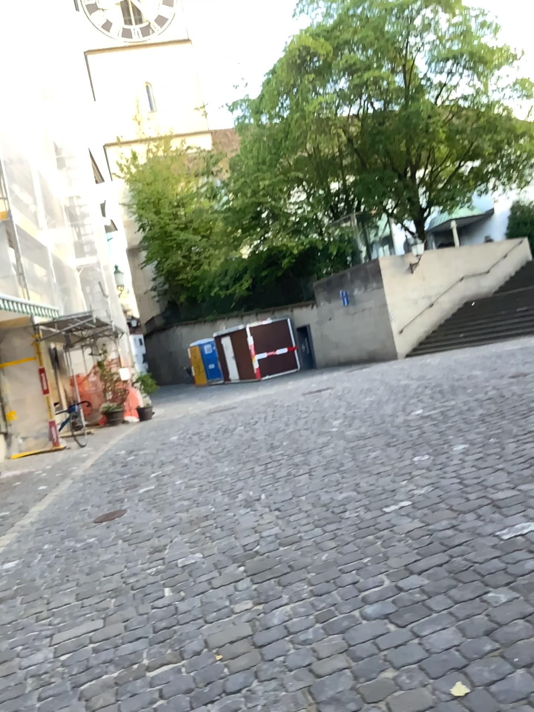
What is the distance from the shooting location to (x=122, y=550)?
4352 millimetres

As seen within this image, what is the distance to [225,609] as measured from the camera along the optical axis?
3008 millimetres

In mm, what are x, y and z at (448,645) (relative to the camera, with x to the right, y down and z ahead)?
(679, 1108, 2227)

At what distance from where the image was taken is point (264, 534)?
3.97 meters

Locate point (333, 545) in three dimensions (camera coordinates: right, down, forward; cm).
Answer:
(40, 115, 349)

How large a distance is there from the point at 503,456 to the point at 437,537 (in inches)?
52.2

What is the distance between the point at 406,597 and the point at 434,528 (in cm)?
76

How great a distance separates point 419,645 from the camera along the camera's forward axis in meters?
2.27

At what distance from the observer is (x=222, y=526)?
14.4ft

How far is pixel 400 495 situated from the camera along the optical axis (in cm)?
403

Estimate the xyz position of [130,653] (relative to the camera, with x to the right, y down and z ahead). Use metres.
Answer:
(-0.64, 1.44, 2.81)

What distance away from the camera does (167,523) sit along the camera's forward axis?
189 inches

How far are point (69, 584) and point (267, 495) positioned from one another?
5.37 feet

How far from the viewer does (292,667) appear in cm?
235

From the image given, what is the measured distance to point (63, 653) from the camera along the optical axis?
118 inches
